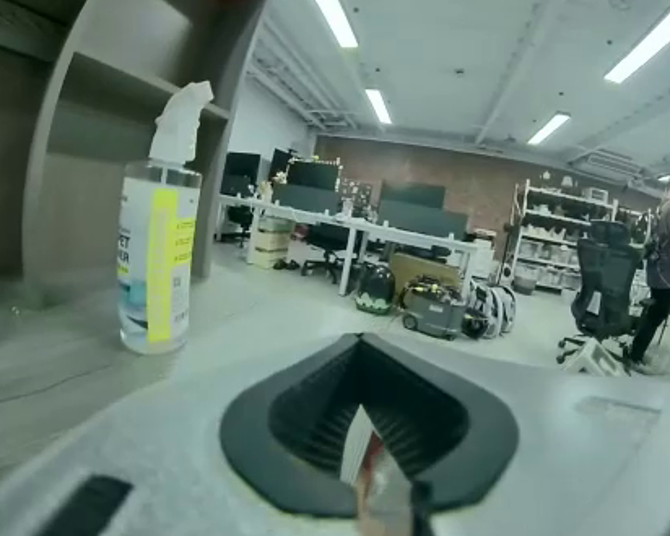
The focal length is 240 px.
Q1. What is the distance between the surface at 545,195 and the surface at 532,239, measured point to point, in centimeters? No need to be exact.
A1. In the real scene, the surface at 545,195 and the surface at 532,239 are separated by 84 centimeters, point to point.

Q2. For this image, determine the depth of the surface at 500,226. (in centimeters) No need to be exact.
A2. In this image, the depth of the surface at 500,226 is roughly 398 centimeters.

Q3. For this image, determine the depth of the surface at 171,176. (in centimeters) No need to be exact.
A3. The camera sees the surface at 171,176 at a depth of 17 centimeters.

